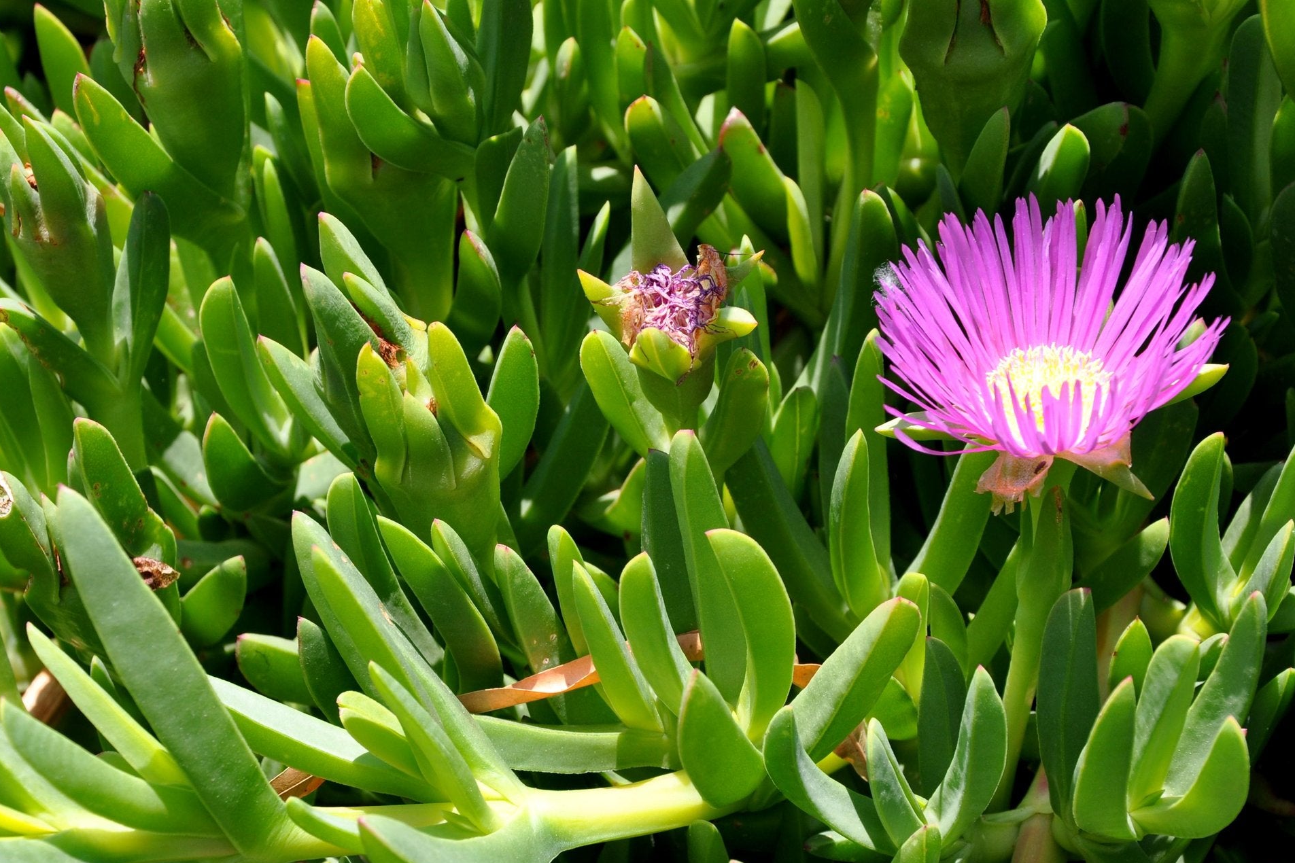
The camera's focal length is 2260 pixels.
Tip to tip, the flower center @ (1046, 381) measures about two centimetres.
